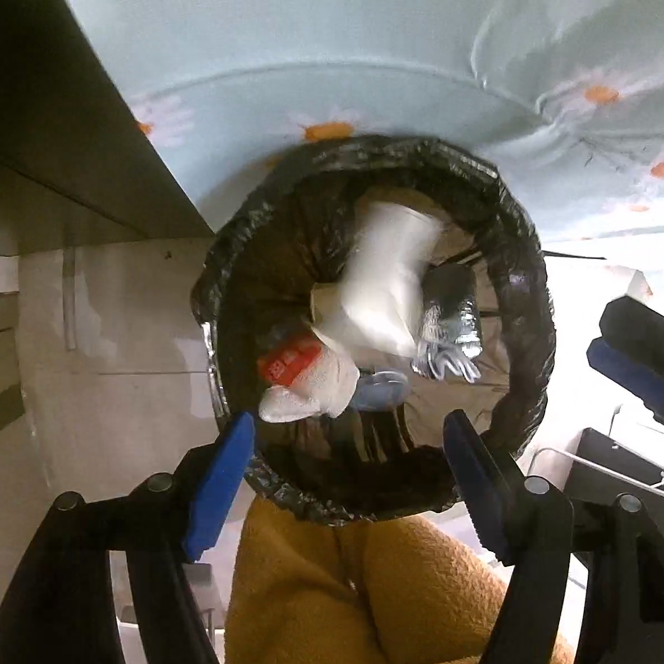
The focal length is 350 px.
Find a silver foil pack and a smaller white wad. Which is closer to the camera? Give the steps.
Silver foil pack: at (448, 319), depth ≈ 27.1 cm
Smaller white wad: at (316, 392), depth ≈ 23.7 cm
Comparison: 23.7 < 27.1
Closer: smaller white wad
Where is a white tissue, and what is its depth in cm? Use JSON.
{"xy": [383, 285], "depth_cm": 23.6}
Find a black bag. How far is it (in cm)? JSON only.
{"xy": [524, 268], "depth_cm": 24.0}
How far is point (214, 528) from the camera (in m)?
0.073
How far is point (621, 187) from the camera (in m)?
0.155
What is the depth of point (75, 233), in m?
0.482
